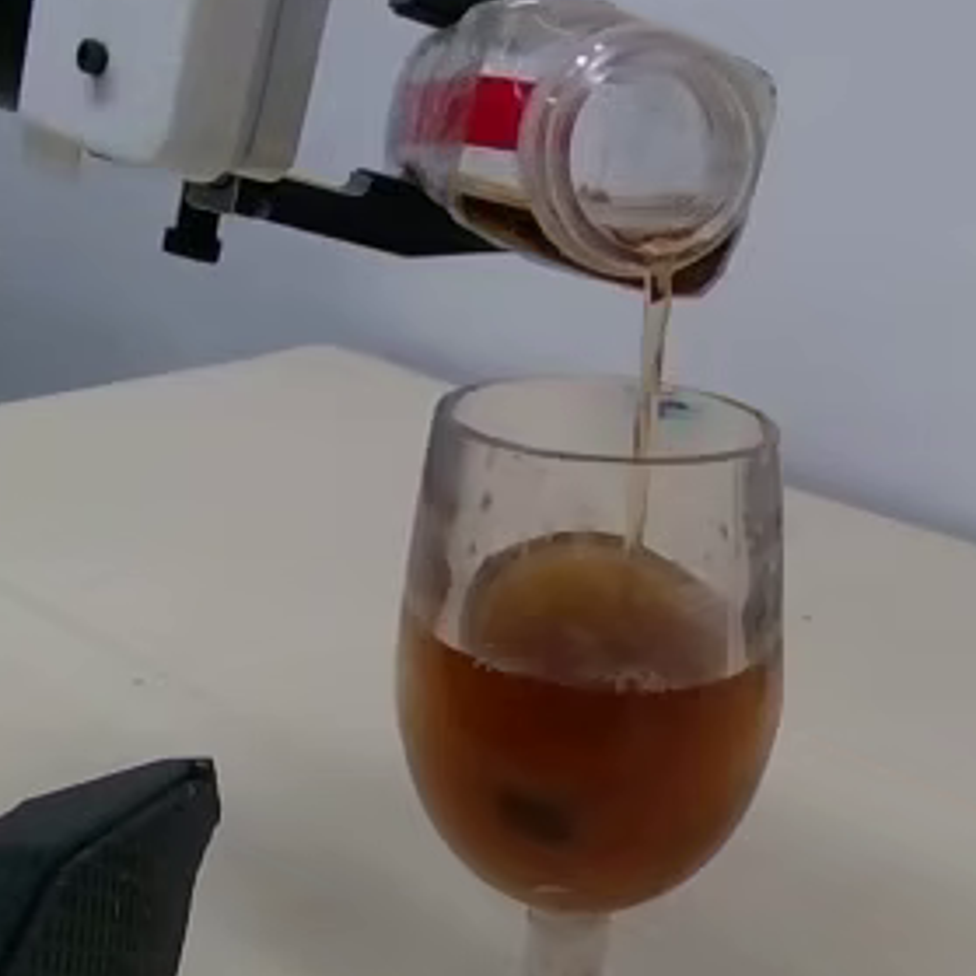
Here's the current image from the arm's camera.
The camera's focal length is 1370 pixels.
- Along the camera axes (x right, y up, z backward), how far is the drink from the camera in each direction? Give signed values in centimeters.
= (0.7, -1.1, -22.1)
- Find the bottle in the camera frame (x right, y up, z backward) and report its coordinates in centimeters.
= (0.6, 8.7, -21.9)
